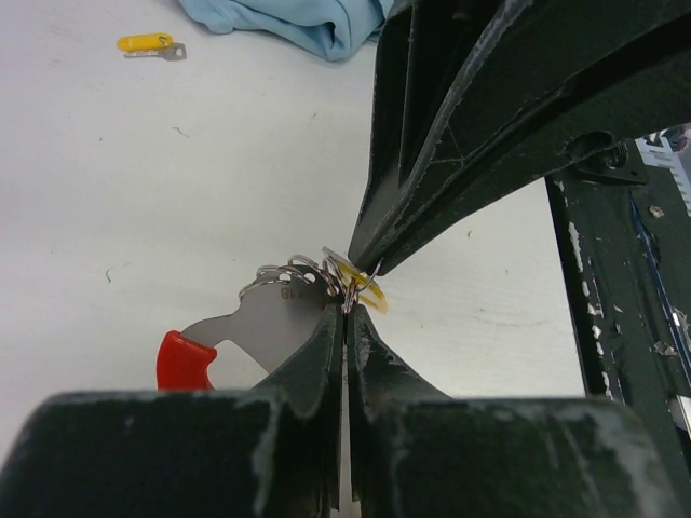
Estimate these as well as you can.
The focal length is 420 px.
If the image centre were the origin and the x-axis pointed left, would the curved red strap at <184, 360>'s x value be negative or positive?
positive
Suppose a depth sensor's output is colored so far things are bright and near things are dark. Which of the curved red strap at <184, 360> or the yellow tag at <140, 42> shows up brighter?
the yellow tag
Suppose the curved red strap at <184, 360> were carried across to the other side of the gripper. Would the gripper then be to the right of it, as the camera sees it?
no
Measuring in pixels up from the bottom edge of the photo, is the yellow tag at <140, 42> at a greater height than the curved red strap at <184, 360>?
yes
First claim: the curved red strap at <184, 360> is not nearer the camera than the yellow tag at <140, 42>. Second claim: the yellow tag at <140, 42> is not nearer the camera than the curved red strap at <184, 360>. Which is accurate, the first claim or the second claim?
the second claim
